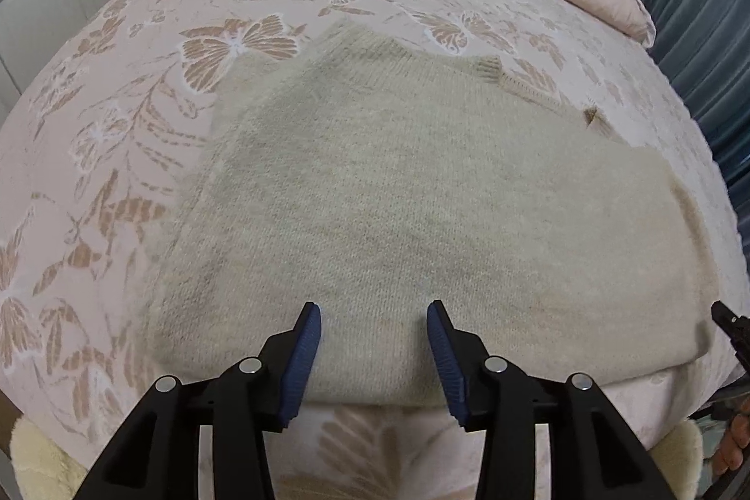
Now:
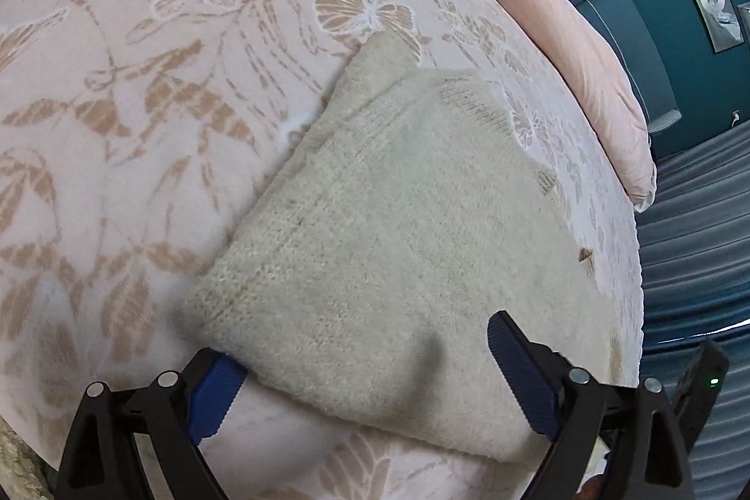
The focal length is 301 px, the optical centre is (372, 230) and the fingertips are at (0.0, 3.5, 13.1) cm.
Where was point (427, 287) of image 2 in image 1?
[326, 259]
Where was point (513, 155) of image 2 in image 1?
[424, 70]
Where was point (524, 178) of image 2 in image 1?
[450, 81]
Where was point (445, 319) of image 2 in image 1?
[359, 281]
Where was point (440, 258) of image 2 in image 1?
[334, 225]
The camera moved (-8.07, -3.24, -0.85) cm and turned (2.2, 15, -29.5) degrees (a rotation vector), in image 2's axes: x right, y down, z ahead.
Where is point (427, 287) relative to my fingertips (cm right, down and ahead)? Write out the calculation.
Match in image 1: (326, 259)
Lens distortion: small
Without the rotation = (326, 259) rotated by (-2.2, -15, 29.5) degrees = (231, 223)
Parallax in x = 231 - 427 = -196 px
Pixels from centre = 231 - 372 = -141 px
Depth = (focal length × move right - pixels from centre × move ahead) / parallax = (301 × (-8.07) - (-141) × (-0.85)) / (-196) = (-2429.07 - 119.85) / (-196) = -2548.92 / (-196) = 13.0 cm
Right of the camera = (x - centre x) × depth / focal length = (427 - 372) × 13.0 / 301 = 2.4 cm
Down from the camera = (y - centre y) × depth / focal length = (287 - 230) × 13.0 / 301 = 2.5 cm
From the fingertips = (right, down, depth) - fingertips = (2.4, 2.5, 13.0) - (0.0, 3.5, 13.1) = (2.4, -1.0, -0.1) cm
Is that point where the fingertips would close? maybe
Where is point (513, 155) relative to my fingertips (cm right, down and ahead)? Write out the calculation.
Match in image 1: (424, 70)
Lens distortion: noticeable, but triangulation still works here
Without the rotation = (424, 70) rotated by (-2.2, -15, 29.5) degrees = (413, 115)
Parallax in x = 413 - 513 = -100 px
Pixels from centre = 413 - 372 = 41 px
Depth = (focal length × move right - pixels from centre × move ahead) / parallax = (301 × (-8.07) - 41 × (-0.85)) / (-100) = (-2429.07 - (-34.85)) / (-100) = -2394.22 / (-100) = 23.9 cm
Right of the camera ≈ 12.4 cm
Down from the camera ≈ -6.7 cm
From the fingertips = (right, down, depth) - fingertips = (12.4, -6.7, 23.9) - (0.0, 3.5, 13.1) = (12.4, -10.2, 10.8) cm
Is that point where the fingertips would close? no
